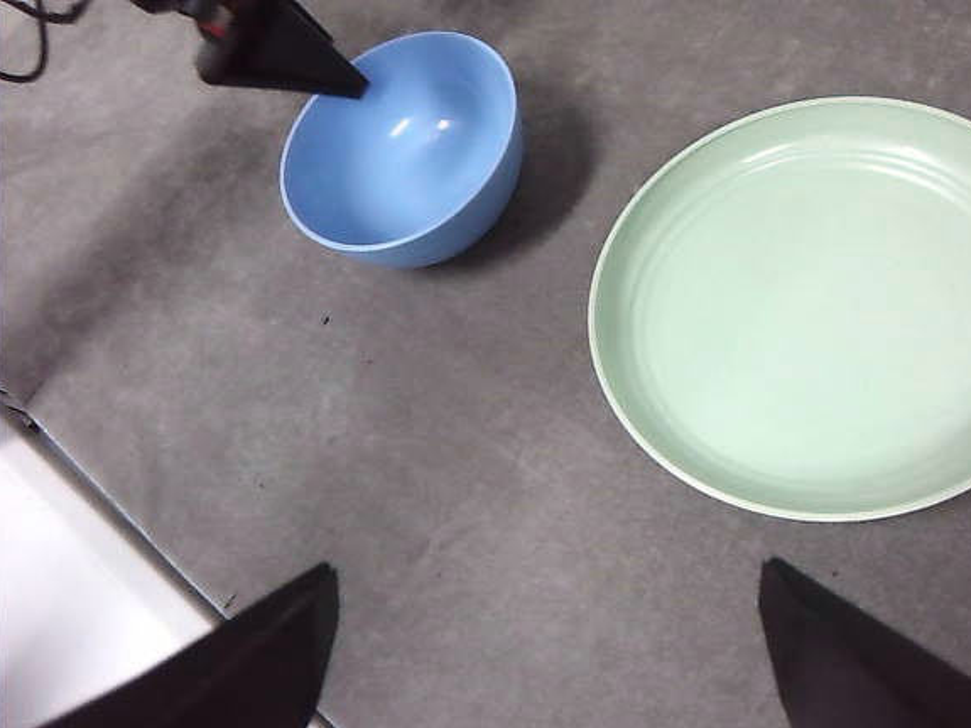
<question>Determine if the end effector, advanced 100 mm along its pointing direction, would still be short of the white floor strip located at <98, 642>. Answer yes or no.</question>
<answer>yes</answer>
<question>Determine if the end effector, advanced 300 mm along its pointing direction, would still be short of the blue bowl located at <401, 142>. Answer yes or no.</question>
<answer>yes</answer>
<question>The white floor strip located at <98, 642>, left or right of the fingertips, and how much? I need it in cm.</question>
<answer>left by 23.3 cm</answer>
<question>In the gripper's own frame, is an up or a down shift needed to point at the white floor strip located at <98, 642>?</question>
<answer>down</answer>
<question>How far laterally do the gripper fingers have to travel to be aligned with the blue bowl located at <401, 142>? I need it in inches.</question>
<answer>left by 3.4 in</answer>
